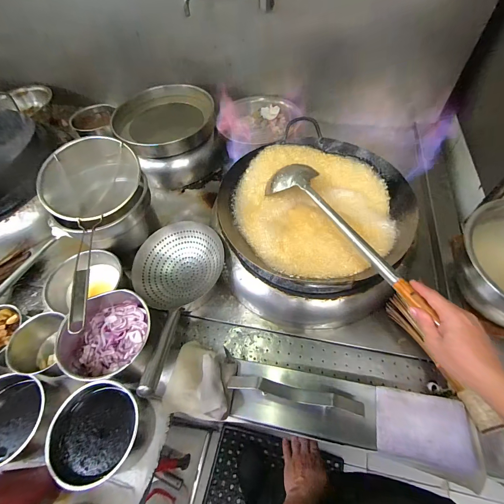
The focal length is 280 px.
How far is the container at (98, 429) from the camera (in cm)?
54.0
